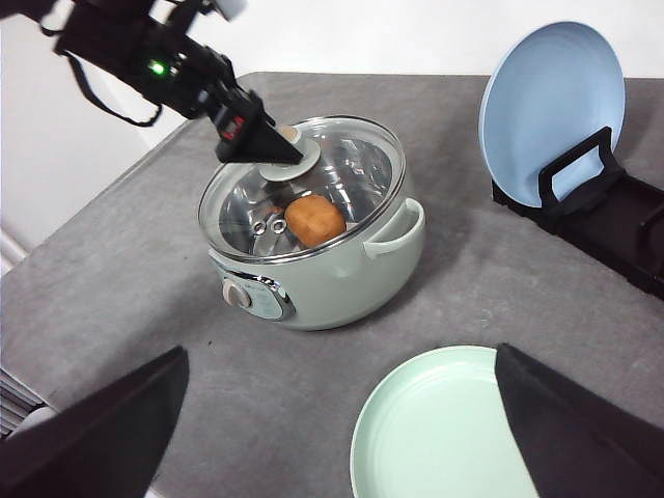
Operator: Is the gap between the camera and the green plate @ (446, 431) smaller than 0.89 m?
Robot: yes
Operator: depth check: the point at (319, 183) beyond the point at (527, 348)?
Robot: yes
Operator: Along the viewing direction, how far away is the point at (312, 243) in meters? Just the number.
Robot: 0.534
Operator: The point at (275, 94) vs the point at (362, 351): how much deeper into the scene is the first in meters? Just the number.
Robot: 0.493
Operator: Work out how far the point at (302, 403) is from the camera's viewpoint. Answer in meters. Just the number.
Robot: 0.487
Operator: The green plate @ (446, 431) to the point at (278, 19), how far in meters? Just the number.
Robot: 0.875
Operator: Let me know the depth of the point at (278, 19). Answer in meters. Just the number.
Robot: 0.977
Operator: How much is the distance from the point at (312, 243) to the point at (302, 403) in meters? Just the number.
Robot: 0.173
